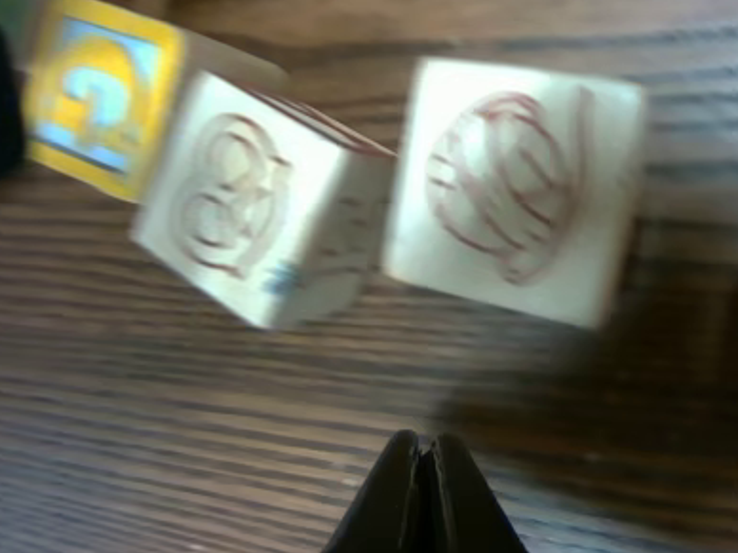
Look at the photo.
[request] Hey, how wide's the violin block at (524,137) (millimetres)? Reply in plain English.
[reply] Somewhere near 30mm.
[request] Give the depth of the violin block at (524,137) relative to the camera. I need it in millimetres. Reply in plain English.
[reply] Looks like 77mm.
